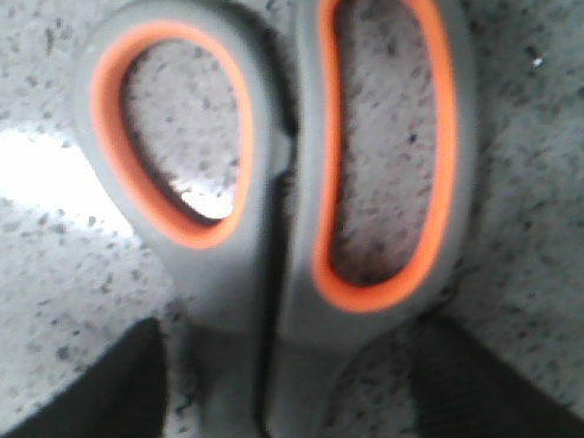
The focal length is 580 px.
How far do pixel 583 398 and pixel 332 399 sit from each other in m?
0.05

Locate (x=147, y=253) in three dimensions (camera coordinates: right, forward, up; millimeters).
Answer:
(-32, 128, -8)

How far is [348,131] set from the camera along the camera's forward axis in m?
0.12

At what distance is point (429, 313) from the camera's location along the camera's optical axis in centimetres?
12.7

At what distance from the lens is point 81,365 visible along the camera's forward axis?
0.435 ft

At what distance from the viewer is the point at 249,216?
4.56 inches

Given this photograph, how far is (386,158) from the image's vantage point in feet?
0.40

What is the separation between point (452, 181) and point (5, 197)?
9.4cm

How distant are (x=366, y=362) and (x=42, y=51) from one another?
0.10 meters

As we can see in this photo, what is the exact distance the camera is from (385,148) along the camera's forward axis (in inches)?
4.74

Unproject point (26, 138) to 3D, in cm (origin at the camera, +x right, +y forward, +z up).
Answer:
(-5.6, 12.4, 1.7)

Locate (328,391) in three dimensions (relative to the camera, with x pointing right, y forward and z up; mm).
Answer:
(8, 124, -36)

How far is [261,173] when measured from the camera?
11.4 centimetres

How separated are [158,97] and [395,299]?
64 millimetres

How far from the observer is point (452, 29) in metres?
0.11

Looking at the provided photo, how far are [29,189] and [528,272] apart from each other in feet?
0.36

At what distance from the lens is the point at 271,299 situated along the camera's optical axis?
0.12 m

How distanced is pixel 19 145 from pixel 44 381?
0.175 ft
